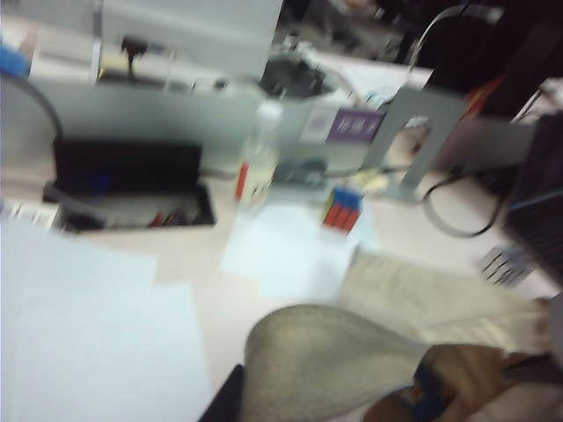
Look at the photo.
**Question:** depth from camera for the puzzle cube @ (342, 210)
[centimeters]
**Answer:** about 74.3 cm

**Question:** the camera and pixel (522, 45) less than 50 cm apart?
**Answer:** no

**Question:** Identify the one closer to the camera: pixel (253, 204) or pixel (325, 17).
**Answer:** pixel (253, 204)

**Question:** How distant is pixel (285, 251) from the puzzle cube @ (342, 210)? [centimeters]
**Answer:** about 13.6 cm

